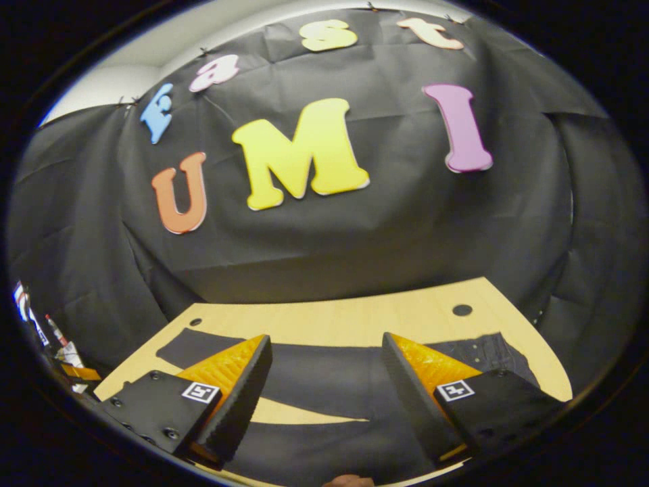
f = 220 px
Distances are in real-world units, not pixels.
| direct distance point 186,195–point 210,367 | 64 centimetres |
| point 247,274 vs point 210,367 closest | Point 210,367 |
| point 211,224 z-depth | 56 centimetres |
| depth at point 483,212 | 45 centimetres |
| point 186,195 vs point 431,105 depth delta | 15 centimetres |
